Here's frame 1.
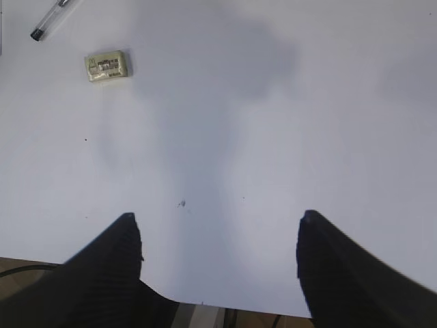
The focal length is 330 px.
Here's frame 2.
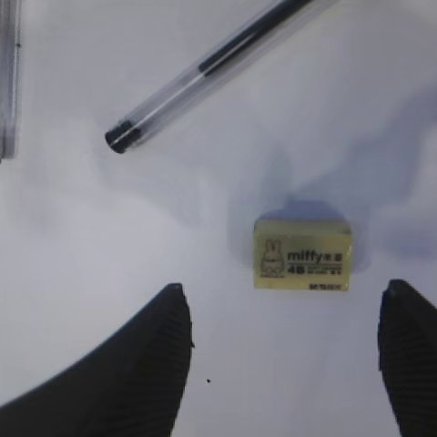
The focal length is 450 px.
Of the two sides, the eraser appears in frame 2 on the right.
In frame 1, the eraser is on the left.
